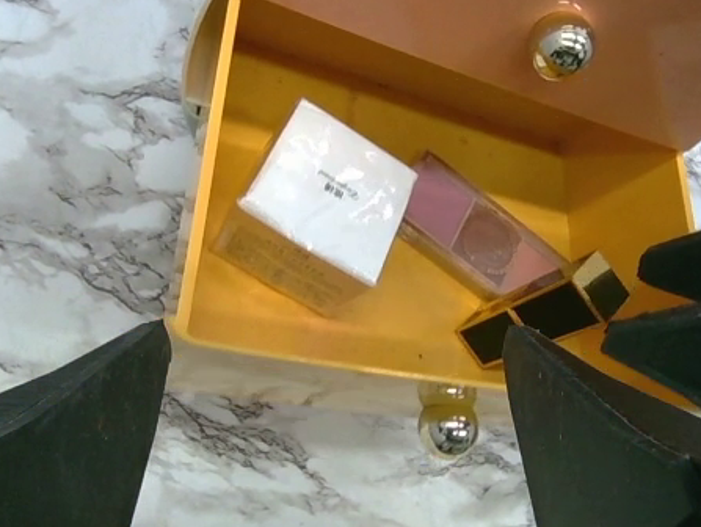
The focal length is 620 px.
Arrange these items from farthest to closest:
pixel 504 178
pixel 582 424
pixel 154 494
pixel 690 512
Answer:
pixel 504 178
pixel 154 494
pixel 582 424
pixel 690 512

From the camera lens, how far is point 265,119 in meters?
0.282

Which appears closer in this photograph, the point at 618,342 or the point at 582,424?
the point at 582,424

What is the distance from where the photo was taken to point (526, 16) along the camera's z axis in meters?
0.209

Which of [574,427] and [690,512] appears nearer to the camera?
[690,512]

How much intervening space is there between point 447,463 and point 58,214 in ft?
0.871

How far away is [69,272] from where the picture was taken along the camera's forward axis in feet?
1.058

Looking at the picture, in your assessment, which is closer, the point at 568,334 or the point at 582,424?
the point at 582,424

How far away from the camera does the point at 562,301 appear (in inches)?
9.59

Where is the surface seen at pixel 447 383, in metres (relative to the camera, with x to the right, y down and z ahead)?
(0.033, 0.041, 0.211)

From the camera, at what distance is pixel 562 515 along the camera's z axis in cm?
10.8

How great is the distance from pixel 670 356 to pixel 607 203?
0.146 metres

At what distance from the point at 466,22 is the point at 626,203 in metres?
0.145

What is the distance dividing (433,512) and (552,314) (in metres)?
0.171

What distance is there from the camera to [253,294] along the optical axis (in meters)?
0.253

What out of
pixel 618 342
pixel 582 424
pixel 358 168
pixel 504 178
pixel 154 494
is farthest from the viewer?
pixel 504 178

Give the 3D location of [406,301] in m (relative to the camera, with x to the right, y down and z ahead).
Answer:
(0.026, 0.018, 0.283)

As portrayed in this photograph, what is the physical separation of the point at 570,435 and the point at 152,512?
0.258 meters

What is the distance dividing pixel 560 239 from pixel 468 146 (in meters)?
0.072

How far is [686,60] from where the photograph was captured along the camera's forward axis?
0.224m

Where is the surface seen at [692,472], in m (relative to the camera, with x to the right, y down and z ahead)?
(0.037, 0.023, 0.066)

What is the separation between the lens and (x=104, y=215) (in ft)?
1.113

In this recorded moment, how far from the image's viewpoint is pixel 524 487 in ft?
1.282
